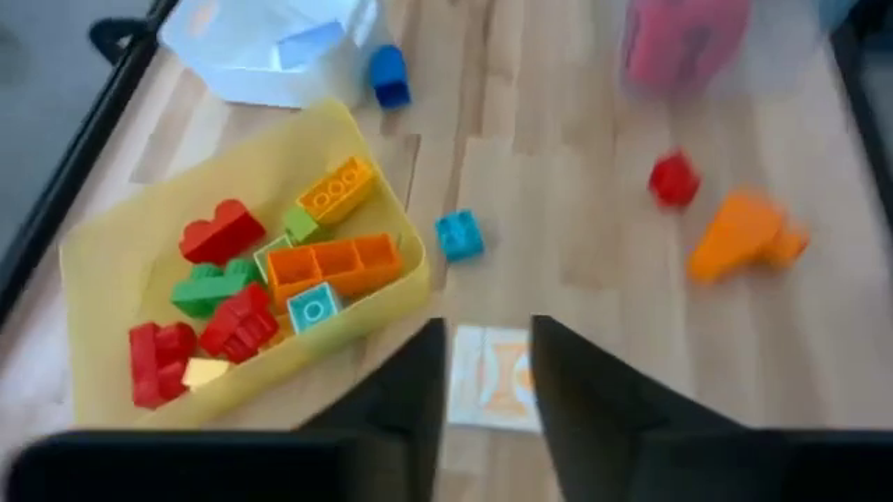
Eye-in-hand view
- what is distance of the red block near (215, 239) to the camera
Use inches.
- 14.9 in
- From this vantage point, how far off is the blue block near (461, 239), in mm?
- 357 mm
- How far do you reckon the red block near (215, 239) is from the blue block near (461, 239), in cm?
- 20.8 cm
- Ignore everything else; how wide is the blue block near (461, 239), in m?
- 0.032 m
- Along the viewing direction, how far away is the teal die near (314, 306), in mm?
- 325 mm
